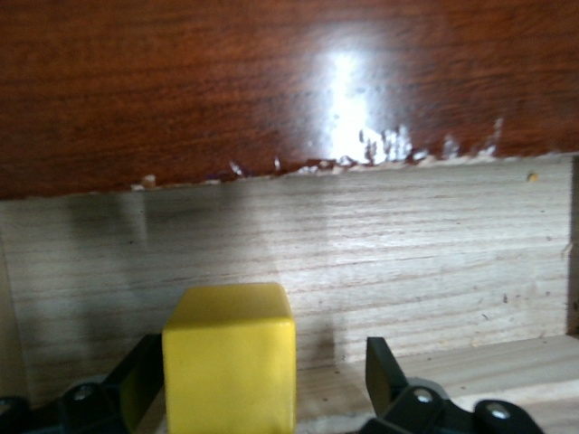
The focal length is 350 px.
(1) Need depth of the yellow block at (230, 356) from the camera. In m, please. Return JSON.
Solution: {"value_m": 0.130}
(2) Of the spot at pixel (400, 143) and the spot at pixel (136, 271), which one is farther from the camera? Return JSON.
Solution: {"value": "spot at pixel (136, 271)"}
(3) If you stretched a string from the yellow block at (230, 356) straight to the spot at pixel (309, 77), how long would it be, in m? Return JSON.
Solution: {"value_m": 0.100}
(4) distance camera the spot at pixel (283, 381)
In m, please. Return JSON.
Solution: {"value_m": 0.132}
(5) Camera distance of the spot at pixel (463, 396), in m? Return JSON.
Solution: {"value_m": 0.165}
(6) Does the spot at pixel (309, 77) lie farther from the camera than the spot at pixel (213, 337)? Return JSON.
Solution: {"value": false}
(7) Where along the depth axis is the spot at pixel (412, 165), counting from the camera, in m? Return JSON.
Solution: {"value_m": 0.096}
